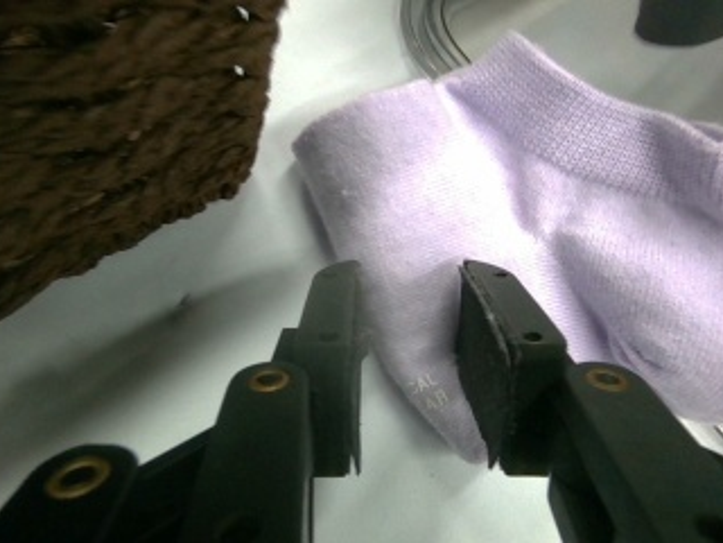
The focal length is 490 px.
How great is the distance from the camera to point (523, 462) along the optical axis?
2.89 inches

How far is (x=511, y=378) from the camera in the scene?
0.228 ft

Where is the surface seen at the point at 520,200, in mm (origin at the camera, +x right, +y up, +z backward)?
(34, 15, -104)

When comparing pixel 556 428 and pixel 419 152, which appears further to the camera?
pixel 419 152

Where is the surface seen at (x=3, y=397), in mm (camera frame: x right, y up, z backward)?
(-65, -23, -88)

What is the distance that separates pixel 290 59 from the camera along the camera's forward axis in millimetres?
133

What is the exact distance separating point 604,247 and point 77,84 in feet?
0.32

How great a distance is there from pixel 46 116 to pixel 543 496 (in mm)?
120

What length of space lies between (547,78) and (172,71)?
2.85 inches

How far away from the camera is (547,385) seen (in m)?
0.07

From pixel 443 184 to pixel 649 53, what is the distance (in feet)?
0.47

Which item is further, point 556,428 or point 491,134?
point 491,134

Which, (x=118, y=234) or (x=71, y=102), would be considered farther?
(x=118, y=234)

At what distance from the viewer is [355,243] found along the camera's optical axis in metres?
0.09

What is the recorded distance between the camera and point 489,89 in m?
0.10

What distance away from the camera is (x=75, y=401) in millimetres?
91

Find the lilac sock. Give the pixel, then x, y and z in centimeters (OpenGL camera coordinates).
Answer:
(588, 227), at (4.7, 0.9, -10.0)

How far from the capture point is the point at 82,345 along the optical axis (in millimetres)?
95
